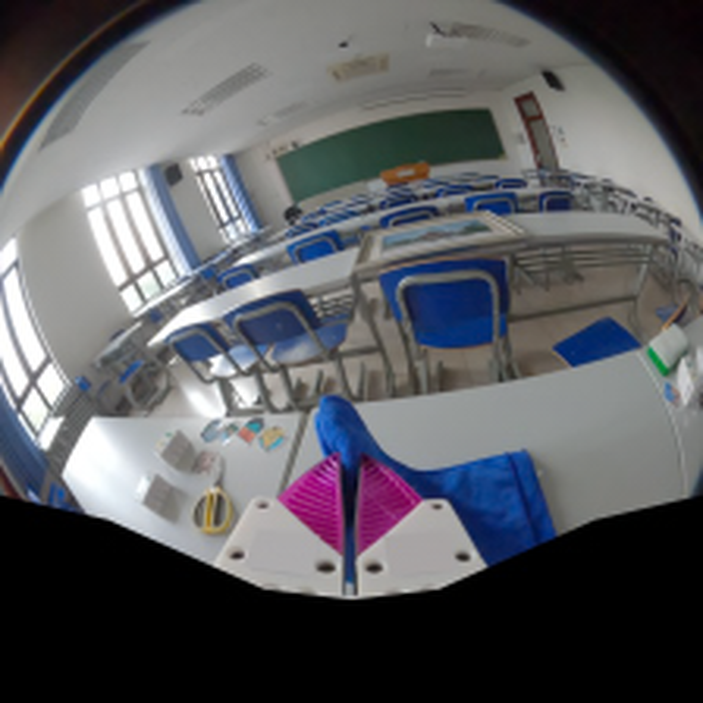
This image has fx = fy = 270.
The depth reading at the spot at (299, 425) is 17.1 in.
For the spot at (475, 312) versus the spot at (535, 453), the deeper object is the spot at (475, 312).
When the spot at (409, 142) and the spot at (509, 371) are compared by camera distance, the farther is the spot at (409, 142).
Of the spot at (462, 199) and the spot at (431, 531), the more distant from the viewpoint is the spot at (462, 199).
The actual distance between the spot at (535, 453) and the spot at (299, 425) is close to 13.9 in.
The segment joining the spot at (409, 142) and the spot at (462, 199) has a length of 192.9 in.
